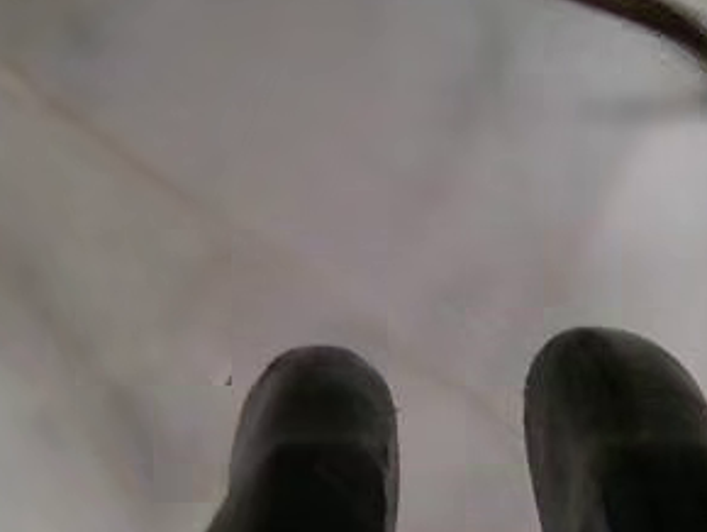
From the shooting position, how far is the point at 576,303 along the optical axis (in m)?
0.64

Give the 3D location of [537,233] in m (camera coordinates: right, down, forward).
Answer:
(0.121, -0.021, 0.648)

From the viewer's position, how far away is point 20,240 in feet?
2.06

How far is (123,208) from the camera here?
0.64 metres

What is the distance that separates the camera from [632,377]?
8.7cm

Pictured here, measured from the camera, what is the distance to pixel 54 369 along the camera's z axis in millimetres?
619

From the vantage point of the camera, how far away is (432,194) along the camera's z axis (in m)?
0.65

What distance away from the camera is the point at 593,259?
650 millimetres

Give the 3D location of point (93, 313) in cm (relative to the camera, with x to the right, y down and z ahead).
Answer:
(-16.2, 3.0, 62.5)

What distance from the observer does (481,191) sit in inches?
25.61

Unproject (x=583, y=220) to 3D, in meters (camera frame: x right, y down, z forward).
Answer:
(0.153, -0.030, 0.656)

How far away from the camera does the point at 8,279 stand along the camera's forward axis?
0.62m
